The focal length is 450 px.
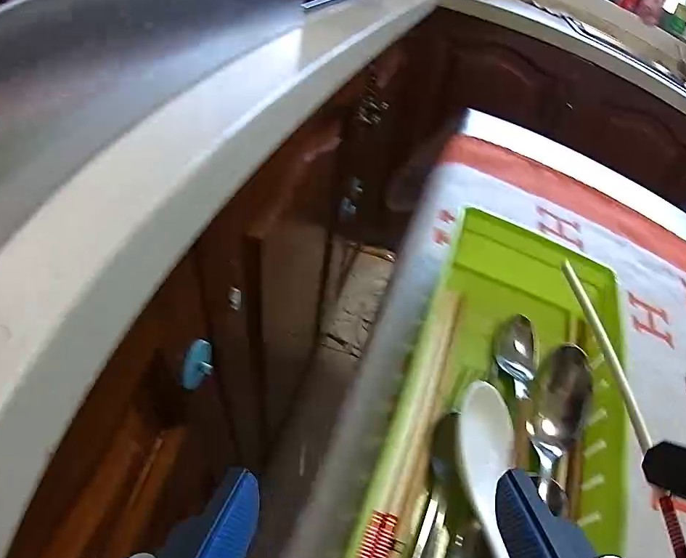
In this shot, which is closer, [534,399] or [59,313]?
[59,313]

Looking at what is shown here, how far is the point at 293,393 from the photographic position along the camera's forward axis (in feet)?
2.650

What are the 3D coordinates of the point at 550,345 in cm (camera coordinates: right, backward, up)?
(13.6, -26.8, -4.0)

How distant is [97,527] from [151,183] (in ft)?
0.632

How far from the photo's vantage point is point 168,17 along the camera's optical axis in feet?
0.649

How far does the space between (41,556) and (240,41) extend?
338 millimetres

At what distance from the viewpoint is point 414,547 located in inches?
6.68

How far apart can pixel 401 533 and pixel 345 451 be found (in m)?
0.049

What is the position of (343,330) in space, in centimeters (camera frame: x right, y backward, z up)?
(0.2, -101.5, -11.6)

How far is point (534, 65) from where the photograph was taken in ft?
2.664

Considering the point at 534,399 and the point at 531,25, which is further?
the point at 531,25

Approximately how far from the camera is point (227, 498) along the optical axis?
9.4 cm

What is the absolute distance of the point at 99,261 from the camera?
14.2cm

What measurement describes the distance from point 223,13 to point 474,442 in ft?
0.956

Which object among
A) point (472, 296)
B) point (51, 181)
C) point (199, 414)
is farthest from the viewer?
point (199, 414)

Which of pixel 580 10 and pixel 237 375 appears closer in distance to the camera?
pixel 237 375

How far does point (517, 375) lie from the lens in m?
0.230

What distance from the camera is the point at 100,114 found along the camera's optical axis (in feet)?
0.589

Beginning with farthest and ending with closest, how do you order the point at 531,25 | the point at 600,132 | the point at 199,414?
1. the point at 600,132
2. the point at 531,25
3. the point at 199,414

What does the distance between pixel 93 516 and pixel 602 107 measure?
1064mm

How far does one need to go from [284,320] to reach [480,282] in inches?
12.44

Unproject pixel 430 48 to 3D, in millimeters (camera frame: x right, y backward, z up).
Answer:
(178, -870, 510)

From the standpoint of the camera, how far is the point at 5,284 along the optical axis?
0.425ft
